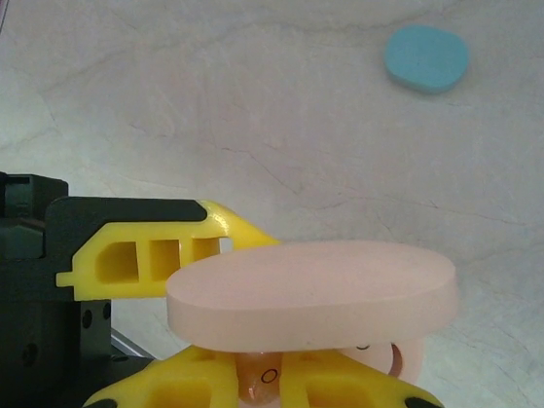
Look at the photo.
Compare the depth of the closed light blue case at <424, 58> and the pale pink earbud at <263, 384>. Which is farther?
the closed light blue case
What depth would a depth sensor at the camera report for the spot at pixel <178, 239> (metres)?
~0.097m
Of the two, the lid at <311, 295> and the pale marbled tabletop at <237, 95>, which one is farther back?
the pale marbled tabletop
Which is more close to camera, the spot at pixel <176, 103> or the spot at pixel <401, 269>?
the spot at pixel <401, 269>
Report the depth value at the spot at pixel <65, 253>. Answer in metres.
~0.088m
